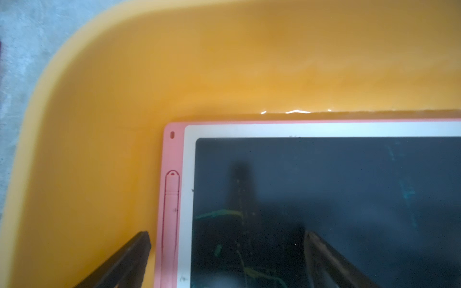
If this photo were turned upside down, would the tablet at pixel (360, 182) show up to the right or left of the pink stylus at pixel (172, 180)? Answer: left
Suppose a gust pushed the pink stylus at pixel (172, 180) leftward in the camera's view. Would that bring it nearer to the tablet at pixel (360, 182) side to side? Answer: no
